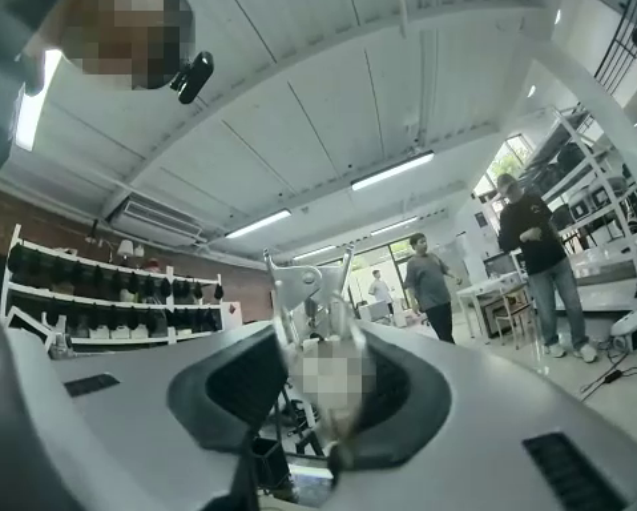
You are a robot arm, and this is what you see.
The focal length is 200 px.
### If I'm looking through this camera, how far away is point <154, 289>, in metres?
2.249 metres.

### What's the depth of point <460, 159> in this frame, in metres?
2.993 metres.

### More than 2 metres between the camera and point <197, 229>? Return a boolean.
True

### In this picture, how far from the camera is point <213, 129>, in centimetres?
159.4 centimetres.

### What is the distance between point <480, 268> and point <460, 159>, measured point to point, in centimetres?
328.5 centimetres.

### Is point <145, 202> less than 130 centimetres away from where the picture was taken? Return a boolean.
False

